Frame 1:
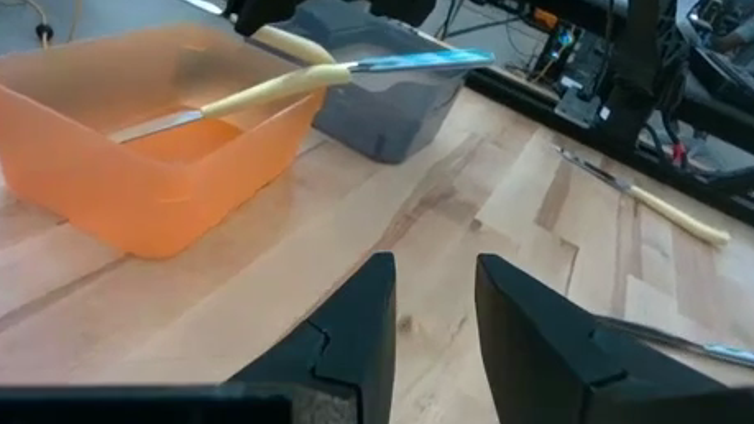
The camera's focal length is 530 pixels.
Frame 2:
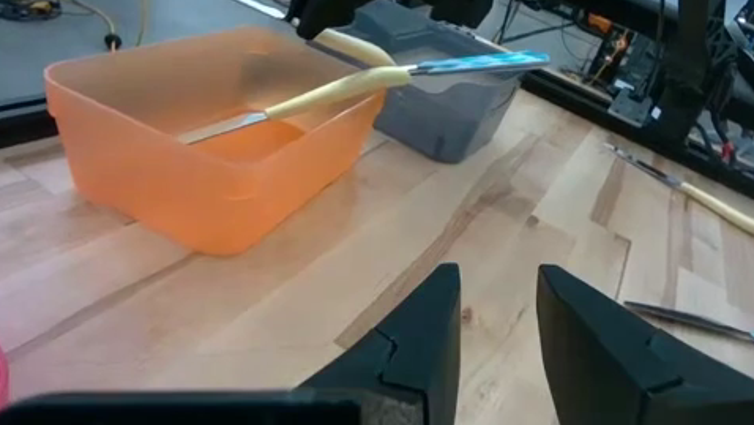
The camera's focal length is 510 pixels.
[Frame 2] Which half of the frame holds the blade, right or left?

Right

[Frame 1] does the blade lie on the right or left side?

Right

